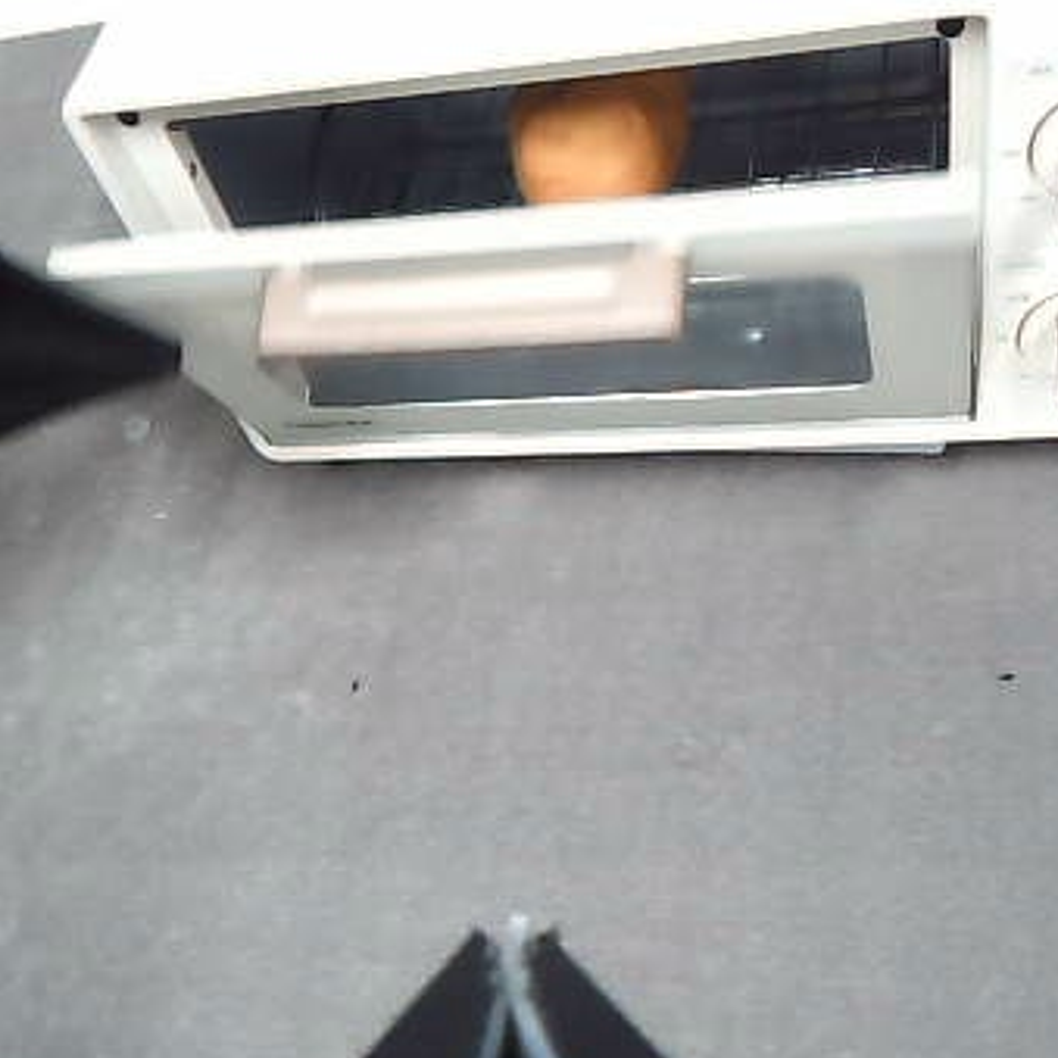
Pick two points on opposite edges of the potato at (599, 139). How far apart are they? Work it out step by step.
True size ≈ 5.8 cm
Opposite edges: (512, 148), (680, 131)
Size in the image = √((680 − 512)² + (148 − 131)²) = 169 px
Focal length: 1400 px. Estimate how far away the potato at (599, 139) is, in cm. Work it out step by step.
Distance = focal length × true size ÷ size in the image = 1400 × 5.8 ÷ 169 = 48.0 cm
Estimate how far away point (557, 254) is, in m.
0.459
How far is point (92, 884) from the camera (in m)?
0.543
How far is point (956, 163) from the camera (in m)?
0.435
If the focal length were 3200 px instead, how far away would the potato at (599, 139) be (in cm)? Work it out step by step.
Distance = focal length × true size ÷ size in the image = 3200 × 5.8 ÷ 169 = 109.8 cm
